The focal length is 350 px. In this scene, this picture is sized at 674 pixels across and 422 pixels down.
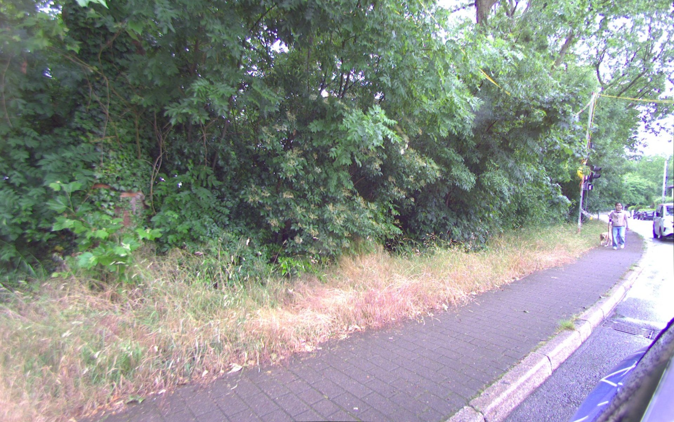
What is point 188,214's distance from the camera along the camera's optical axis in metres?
4.36

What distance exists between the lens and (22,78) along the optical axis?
343 centimetres

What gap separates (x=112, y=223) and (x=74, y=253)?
17.5 inches

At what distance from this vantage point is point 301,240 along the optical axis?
518cm

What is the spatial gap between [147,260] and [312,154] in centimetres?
235

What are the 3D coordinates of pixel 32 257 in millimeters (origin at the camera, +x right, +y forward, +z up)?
(-3145, 3657, -505)

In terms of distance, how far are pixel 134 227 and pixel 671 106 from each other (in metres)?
27.4

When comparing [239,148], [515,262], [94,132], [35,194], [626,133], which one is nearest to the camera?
[35,194]

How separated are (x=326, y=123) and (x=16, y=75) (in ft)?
10.4

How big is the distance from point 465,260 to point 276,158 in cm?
384

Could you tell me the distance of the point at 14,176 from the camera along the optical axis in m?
3.36

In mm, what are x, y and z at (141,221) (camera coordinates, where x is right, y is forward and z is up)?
(-2288, 4176, -168)

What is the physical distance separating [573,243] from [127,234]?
36.9 feet

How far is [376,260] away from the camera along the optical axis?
673 cm

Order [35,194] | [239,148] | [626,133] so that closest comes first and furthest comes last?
[35,194], [239,148], [626,133]

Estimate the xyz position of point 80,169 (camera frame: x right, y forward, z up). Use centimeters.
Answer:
(-263, 364, 38)

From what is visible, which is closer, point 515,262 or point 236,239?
point 236,239

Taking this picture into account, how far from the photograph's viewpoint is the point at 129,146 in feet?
13.2

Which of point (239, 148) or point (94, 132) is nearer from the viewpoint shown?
point (94, 132)

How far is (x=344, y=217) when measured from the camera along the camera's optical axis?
539 centimetres

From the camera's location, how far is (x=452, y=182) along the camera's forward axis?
682 cm

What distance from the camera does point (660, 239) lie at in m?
17.7

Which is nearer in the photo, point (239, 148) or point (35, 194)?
point (35, 194)
